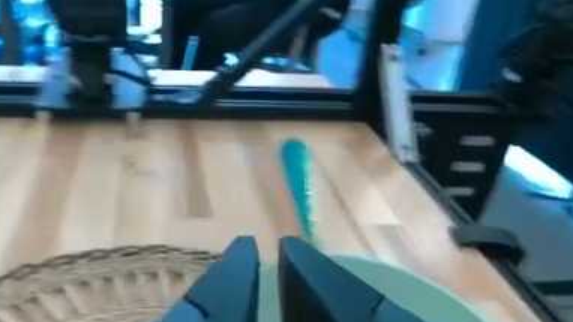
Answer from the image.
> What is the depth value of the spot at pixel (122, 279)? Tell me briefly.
35.2 centimeters, roughly.
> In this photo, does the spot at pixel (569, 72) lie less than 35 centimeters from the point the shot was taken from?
No.
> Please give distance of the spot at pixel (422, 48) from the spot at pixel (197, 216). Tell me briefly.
Somewhere around 390.3 centimeters.
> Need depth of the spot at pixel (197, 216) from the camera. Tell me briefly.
Roughly 44.4 centimeters from the viewpoint.
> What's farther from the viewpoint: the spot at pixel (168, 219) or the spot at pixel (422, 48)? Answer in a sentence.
The farther one is the spot at pixel (422, 48).
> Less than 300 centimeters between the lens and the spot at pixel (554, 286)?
Yes.
